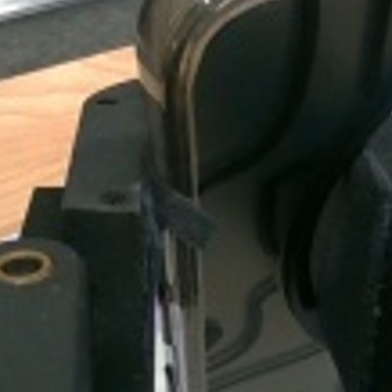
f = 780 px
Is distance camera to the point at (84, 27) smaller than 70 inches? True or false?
True
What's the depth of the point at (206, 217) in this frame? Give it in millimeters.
88 millimeters
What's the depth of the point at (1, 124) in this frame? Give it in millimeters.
415 millimeters
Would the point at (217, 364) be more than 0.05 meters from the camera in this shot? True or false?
True
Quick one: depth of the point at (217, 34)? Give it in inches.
2.9 inches
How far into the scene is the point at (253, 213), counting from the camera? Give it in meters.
0.090 meters
